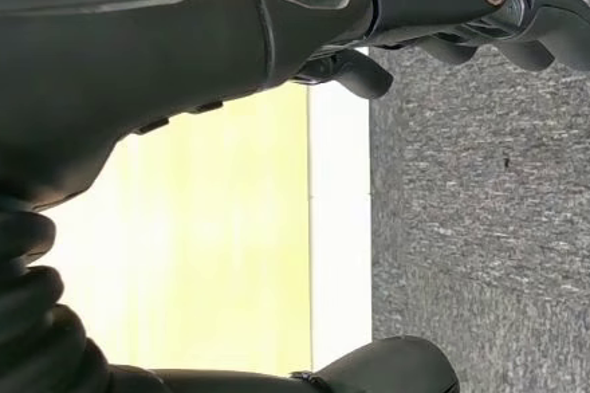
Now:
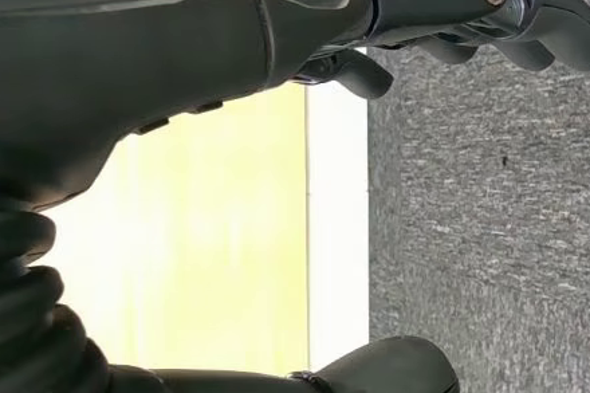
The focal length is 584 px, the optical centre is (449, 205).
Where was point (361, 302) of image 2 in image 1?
[364, 305]
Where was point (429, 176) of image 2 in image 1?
[431, 178]
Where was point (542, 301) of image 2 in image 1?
[545, 302]
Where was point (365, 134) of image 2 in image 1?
[366, 136]
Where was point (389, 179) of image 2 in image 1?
[391, 181]
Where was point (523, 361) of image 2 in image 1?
[526, 363]
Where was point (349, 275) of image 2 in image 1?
[351, 278]
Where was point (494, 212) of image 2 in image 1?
[496, 214]
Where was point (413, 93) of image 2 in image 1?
[415, 95]
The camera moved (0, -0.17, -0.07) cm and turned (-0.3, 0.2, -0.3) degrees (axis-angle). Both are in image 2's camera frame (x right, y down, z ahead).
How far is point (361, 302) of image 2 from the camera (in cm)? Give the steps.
Match in image 1: (364, 305)
Lens distortion: small
With the camera's turn undone = (364, 305) rotated by (0.3, -0.2, 0.3) degrees = (361, 301)
Shift in y = 301 − 302 = -1 px, too small to triangulate
Depth ≈ 134.8 cm
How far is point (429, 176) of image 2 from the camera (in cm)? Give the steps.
Match in image 1: (431, 178)
Lens distortion: small
With the camera's turn undone = (431, 178) rotated by (0.3, -0.2, 0.3) degrees = (429, 175)
Shift in y = 175 − 176 = -1 px, too small to triangulate
Depth ≈ 109.9 cm
